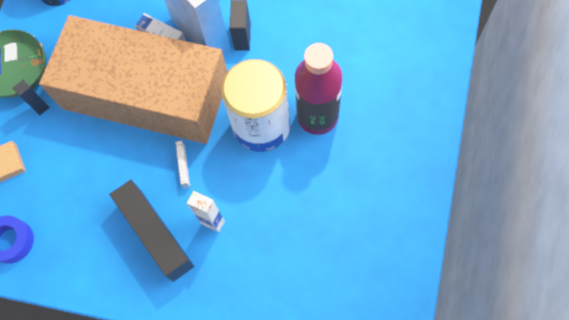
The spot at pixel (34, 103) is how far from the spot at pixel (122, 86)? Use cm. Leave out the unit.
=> 13.5
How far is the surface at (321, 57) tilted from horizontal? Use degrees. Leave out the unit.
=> 0
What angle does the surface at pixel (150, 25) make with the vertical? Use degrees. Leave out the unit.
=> 90
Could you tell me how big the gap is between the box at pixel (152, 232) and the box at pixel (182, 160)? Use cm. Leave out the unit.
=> 4.5
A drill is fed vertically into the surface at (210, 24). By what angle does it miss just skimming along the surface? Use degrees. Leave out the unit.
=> 0
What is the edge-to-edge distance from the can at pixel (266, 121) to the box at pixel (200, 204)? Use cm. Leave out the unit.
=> 9.7
